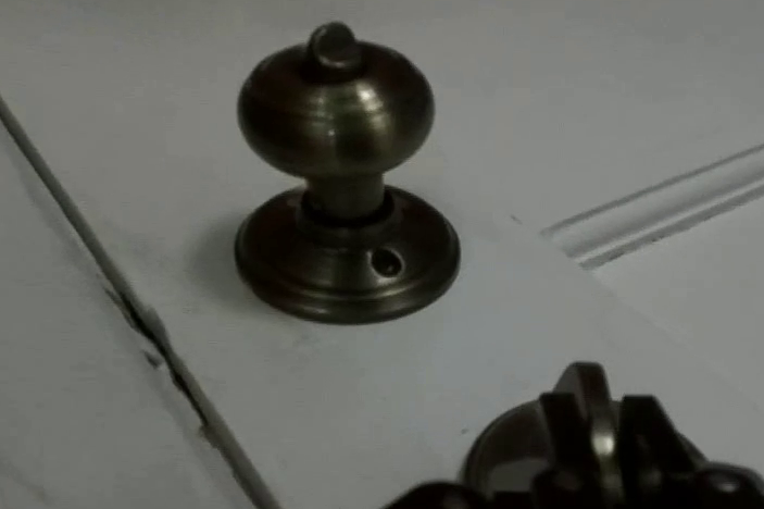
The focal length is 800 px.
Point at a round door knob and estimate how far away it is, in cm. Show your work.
Location: (343, 247)
Opposite edges: (347, 27), (347, 322)
Size in the image = 322 − 27 = 295 px
True size ≈ 7.8 cm
Depth = focal length × true size / size in the image = 800 × 7.8 / 295 = 21.2 cm
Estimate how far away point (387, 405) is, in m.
0.207
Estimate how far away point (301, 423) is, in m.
0.200
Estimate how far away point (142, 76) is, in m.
0.326
